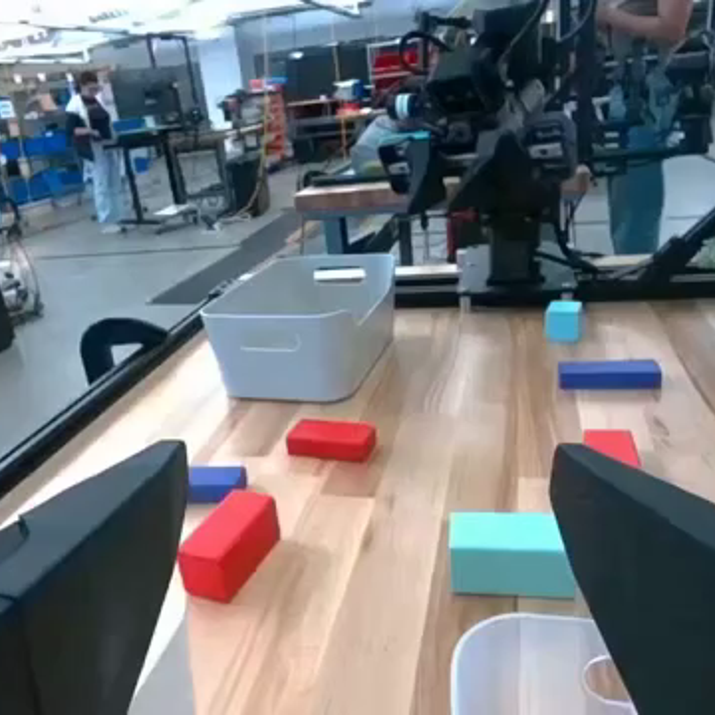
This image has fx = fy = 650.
<question>The teal block near <507, 555> vs. the white bin near <300, 326> — which is nearer the gripper?</question>
<answer>The teal block.</answer>
<question>Tell me how much farther the gripper must advance to line up with the red block near <225, 549>. [millimeters]</question>
<answer>192 millimeters.</answer>
<question>Gripper-to-red block near <225, 549> alignment offset, please. [millimeters]</question>
<answer>64 millimeters to the left, 155 millimeters down.</answer>
